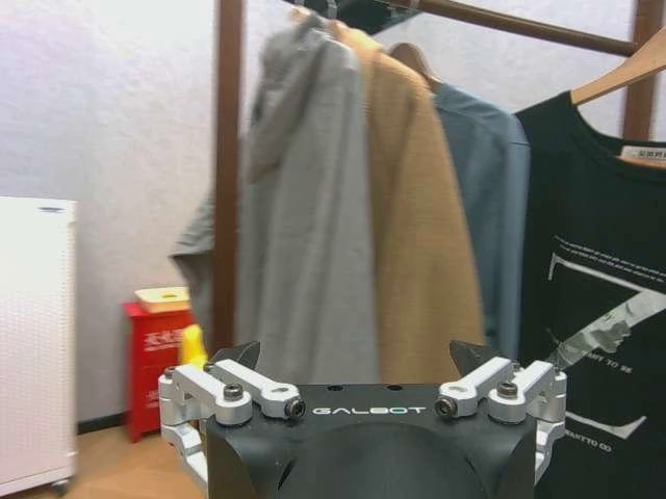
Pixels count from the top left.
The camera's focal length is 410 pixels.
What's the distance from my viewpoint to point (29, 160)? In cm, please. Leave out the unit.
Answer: 163.6
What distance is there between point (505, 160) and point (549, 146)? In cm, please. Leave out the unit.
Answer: 6.3
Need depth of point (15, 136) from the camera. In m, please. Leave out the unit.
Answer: 1.599
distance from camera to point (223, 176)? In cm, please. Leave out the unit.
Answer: 53.6
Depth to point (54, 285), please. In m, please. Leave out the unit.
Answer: 1.422
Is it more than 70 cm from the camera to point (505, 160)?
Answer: nope
